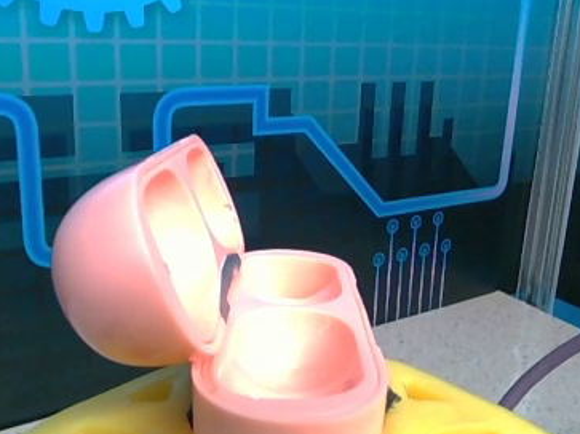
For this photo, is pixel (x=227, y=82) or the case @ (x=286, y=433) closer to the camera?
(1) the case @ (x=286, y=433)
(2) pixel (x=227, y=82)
1
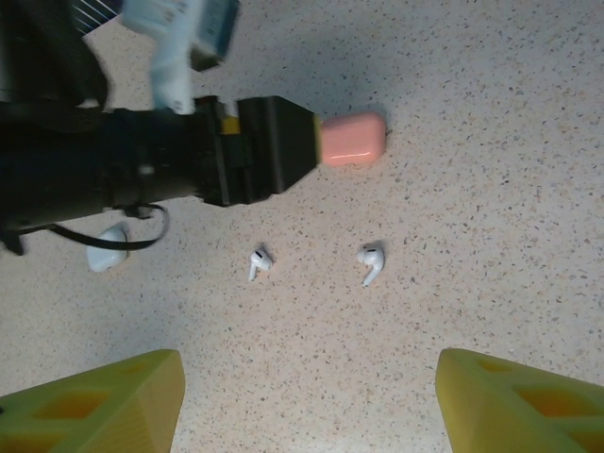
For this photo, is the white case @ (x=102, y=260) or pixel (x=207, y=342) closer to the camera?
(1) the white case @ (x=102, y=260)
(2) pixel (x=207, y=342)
2
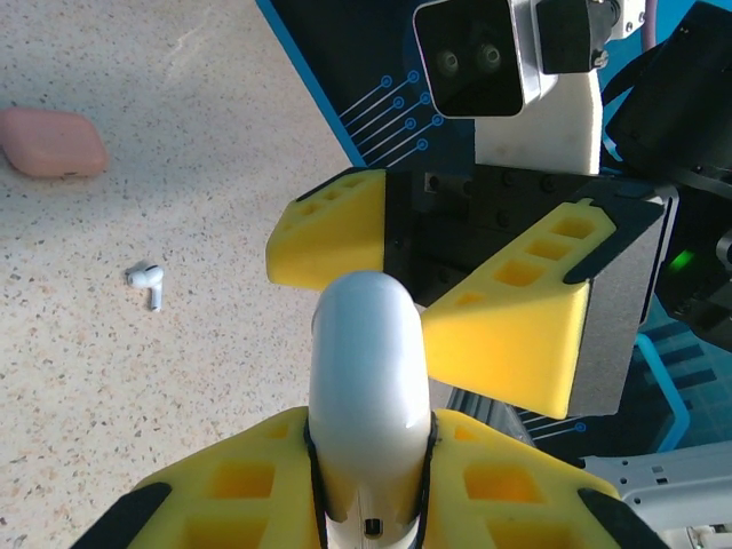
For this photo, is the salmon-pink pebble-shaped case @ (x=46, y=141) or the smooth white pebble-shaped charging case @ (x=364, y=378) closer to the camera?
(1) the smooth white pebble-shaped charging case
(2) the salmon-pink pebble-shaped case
1
